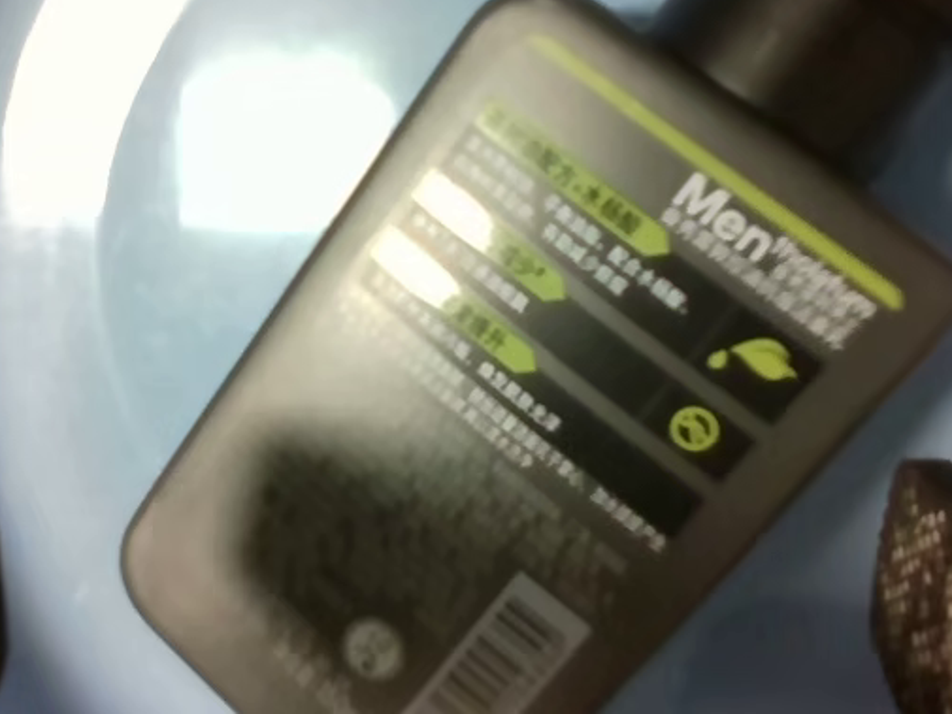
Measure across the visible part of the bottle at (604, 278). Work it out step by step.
Real size ≈ 5.9 cm
Endpoints: (415, 107), (815, 468)
Apparent size = sqrt((815 - 415)^2 + (468 - 107)^2) = 539 px
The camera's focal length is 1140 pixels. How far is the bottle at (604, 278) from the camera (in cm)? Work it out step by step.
Distance = focal length * real size / apparent size = 1140 * 5.9 / 539 = 12.5 cm
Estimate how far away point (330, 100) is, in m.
0.174
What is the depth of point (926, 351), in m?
0.120
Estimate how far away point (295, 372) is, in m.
0.140
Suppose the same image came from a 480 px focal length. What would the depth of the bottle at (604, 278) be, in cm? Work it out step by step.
Distance = focal length * real size / apparent size = 480 * 5.9 / 539 = 5.3 cm
